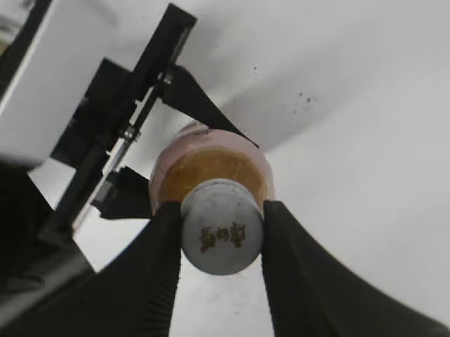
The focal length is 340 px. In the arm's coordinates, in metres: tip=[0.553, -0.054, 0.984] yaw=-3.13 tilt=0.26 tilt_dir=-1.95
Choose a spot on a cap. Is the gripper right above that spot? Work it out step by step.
Cap: at (221, 235)
Going straight down, the gripper lands at: (223, 227)
Offset right in the picture ≈ -0.002 m
Offset up in the picture ≈ 0.002 m
Picture right, in the arm's axes = (cos(yaw), sin(yaw)) = (cos(-3.13), sin(-3.13)) = (-1.000, -0.012)
Picture up, in the arm's axes = (-sin(yaw), cos(yaw)) = (0.012, -1.000)
Move = offset right × picture right + offset up × picture up = -0.002 × (-1.000, -0.012) + 0.002 × (0.012, -1.000) = (0.002, -0.002) m
Target = tip + move = (0.553, -0.054) + (0.002, -0.002) = (0.555, -0.056) m
Length of the move = √(0.002² + (-0.002)²) = 0.003 m
Lined up (within 0.02 m)? 0.003 < 0.02, so yes
